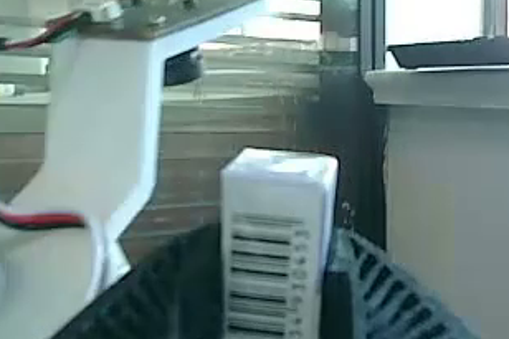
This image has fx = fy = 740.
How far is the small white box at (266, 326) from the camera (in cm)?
12.3
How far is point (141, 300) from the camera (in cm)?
10.5
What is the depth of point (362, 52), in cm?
77.8
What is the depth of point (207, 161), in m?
0.708
